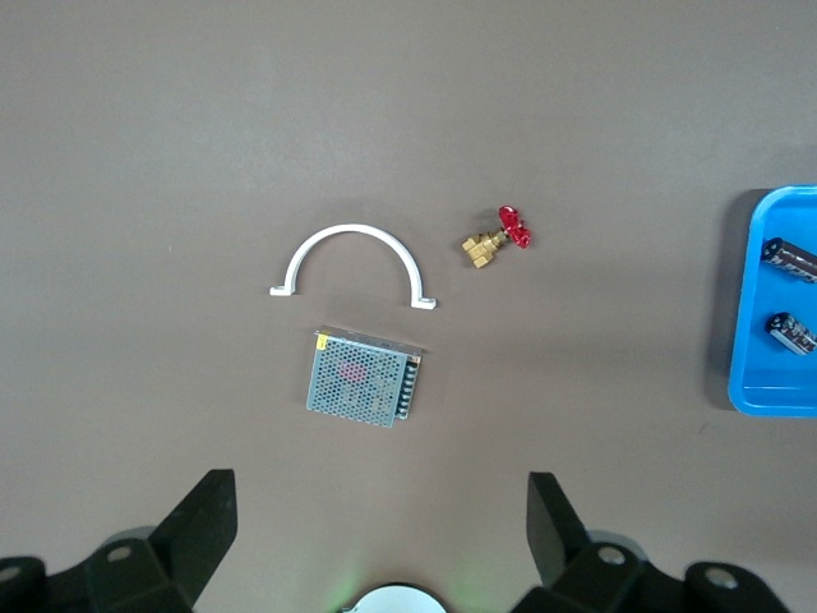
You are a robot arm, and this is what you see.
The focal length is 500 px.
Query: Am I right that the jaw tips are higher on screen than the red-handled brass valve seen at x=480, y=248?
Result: no
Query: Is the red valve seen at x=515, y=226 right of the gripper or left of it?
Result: right
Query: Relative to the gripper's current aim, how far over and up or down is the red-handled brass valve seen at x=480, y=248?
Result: right by 8.7 centimetres; up by 9.9 centimetres
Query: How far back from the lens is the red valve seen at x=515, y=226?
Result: 54.3 centimetres
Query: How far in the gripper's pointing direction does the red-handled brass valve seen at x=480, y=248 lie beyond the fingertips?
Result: 41.2 centimetres
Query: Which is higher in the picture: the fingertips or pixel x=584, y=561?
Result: the fingertips
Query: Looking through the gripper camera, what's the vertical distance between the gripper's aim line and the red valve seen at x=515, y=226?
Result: up by 12.2 centimetres
